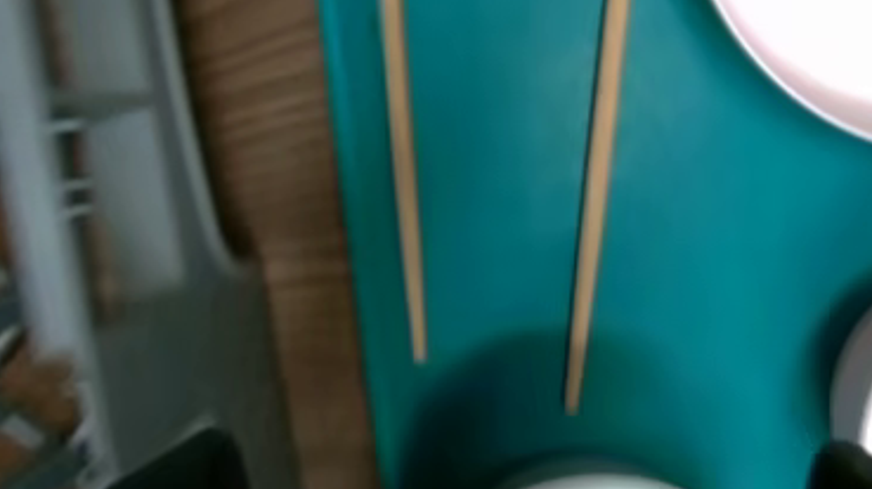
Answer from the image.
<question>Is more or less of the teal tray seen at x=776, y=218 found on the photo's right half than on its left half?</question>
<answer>more</answer>
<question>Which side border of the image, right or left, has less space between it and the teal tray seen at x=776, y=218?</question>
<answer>right</answer>
